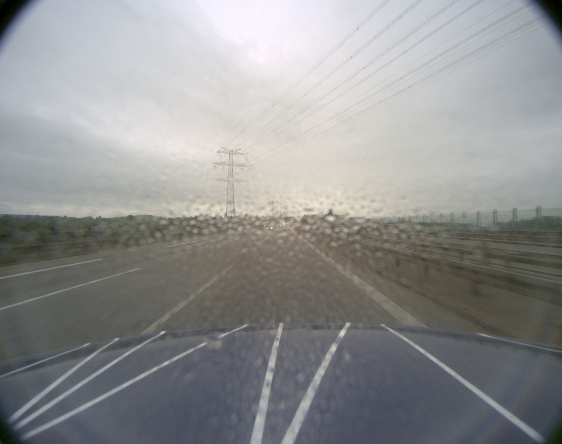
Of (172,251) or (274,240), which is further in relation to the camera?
(274,240)

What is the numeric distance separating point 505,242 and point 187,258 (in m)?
30.9

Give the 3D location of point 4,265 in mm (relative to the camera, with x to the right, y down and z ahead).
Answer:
(-13593, 2039, 9650)

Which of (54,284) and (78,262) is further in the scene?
(78,262)

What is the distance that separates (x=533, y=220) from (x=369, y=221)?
39523 mm

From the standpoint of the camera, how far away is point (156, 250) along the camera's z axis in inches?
588

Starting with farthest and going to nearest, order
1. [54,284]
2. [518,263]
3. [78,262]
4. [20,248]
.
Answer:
[20,248]
[78,262]
[54,284]
[518,263]

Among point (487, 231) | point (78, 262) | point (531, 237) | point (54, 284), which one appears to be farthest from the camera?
point (487, 231)

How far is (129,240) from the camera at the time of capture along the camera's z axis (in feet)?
59.5

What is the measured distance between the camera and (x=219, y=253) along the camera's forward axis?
12.5 metres

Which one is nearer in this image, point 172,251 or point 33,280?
point 33,280

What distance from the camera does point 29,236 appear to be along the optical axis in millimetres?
11946

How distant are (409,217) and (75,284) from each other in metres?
46.6

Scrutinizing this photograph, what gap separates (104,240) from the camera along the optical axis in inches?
612

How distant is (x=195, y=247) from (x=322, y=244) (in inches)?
417

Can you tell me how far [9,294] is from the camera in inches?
212

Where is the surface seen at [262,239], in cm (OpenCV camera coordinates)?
(-221, 171, 2175)

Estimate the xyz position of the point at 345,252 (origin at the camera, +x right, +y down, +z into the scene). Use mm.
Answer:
(3546, 1572, 10970)

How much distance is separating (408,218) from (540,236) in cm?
2133

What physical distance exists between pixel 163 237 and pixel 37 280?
17846mm

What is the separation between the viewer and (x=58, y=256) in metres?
12.1

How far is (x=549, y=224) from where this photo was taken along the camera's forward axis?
18.8m

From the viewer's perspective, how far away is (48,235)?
12909 millimetres
